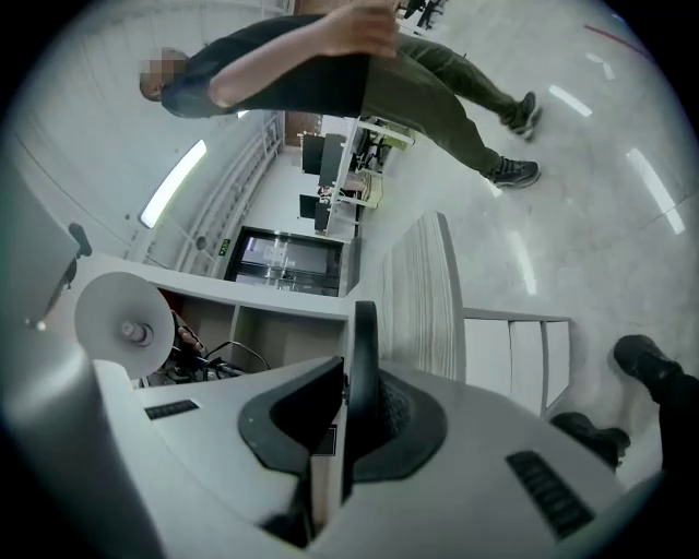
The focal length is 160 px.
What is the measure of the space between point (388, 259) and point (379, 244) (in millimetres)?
2193

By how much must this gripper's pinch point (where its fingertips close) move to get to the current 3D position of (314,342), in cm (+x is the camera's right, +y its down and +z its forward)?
(-10.3, 14.3, 38.0)

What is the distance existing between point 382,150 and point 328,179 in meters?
1.421

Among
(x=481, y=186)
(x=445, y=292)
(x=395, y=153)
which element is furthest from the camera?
(x=395, y=153)

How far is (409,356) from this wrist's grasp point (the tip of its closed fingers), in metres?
0.072

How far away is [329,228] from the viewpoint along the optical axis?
3325mm

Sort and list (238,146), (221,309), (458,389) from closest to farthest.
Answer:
(458,389) → (221,309) → (238,146)

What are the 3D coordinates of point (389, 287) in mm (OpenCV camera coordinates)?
(51, 11, 208)

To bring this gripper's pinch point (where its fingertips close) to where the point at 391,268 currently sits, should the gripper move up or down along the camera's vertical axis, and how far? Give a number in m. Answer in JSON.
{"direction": "up", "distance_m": 0.067}

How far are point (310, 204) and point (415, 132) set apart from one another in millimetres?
2044

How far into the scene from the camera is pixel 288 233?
336.3 centimetres

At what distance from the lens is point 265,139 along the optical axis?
2.986 metres

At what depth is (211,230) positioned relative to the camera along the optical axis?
2.359 meters

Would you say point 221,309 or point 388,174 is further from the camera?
point 388,174

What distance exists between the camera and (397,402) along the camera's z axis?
0.066 metres

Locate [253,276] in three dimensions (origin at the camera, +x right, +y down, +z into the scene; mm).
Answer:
(-1947, -48, 3101)

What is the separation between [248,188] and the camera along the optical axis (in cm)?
310.7

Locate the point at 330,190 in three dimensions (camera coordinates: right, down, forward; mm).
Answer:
(-309, -1441, 2488)

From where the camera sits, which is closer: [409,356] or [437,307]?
[437,307]

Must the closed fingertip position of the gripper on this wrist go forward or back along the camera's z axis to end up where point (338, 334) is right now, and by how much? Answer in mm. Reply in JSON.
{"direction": "forward", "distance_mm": 398}

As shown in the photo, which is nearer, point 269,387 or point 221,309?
point 269,387

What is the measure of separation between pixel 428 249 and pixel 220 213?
3655 mm

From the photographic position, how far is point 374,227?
264.5cm

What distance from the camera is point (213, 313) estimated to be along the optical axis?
0.442 m

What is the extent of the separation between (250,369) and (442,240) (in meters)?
0.557

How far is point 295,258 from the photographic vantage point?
3.416 metres

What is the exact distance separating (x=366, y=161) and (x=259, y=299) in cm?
366.3
